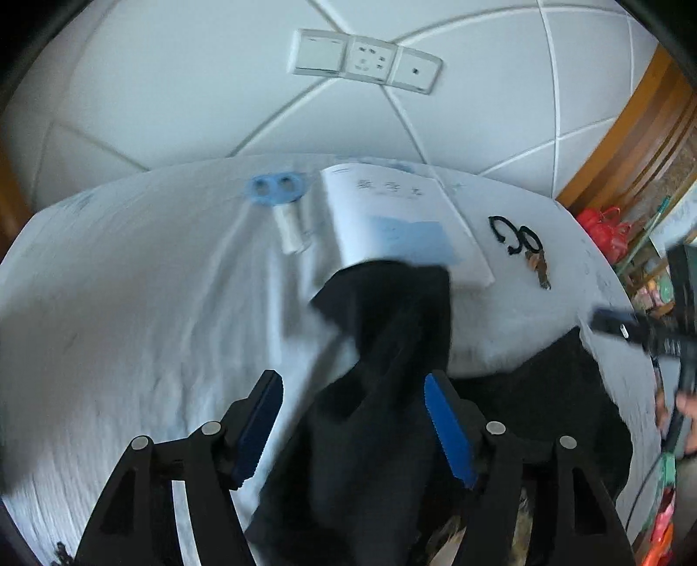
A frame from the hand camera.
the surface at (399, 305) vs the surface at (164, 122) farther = surface at (164, 122)
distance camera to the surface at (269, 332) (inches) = 8.1
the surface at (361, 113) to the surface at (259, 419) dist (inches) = 19.7
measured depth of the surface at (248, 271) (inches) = 8.9
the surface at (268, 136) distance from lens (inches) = 15.8
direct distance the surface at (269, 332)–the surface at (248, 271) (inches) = 2.4
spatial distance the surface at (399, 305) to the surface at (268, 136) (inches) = 16.2
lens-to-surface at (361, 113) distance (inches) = 15.8
